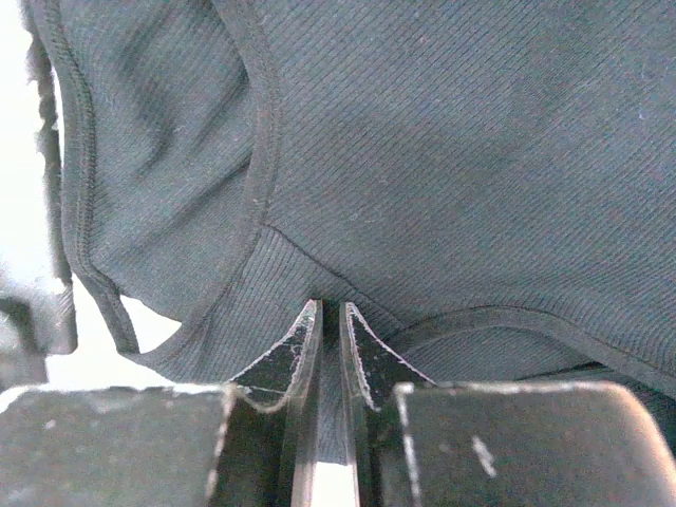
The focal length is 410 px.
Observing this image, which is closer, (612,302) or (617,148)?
(617,148)

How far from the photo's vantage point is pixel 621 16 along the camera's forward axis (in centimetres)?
10.9

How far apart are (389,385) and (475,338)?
90 millimetres

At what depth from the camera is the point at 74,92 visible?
0.119m

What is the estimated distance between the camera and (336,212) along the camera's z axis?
0.130m

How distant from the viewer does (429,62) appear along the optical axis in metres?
0.111

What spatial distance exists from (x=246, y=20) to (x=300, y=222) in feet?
0.191

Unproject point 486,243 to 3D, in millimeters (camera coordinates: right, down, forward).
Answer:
(49, -4, 135)

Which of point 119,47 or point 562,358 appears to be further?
point 562,358

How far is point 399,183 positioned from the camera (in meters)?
0.126

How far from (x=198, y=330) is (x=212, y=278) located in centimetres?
2.4

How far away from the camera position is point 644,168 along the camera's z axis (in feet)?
0.408

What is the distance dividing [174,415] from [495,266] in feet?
0.398

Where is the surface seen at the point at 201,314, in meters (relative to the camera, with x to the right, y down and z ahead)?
(-0.048, 0.021, 0.147)

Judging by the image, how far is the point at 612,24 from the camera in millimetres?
110

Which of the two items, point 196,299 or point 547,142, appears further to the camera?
point 196,299

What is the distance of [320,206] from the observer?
0.424 feet

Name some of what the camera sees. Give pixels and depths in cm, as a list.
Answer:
- black ribbed cloth (444,138): 11.9 cm
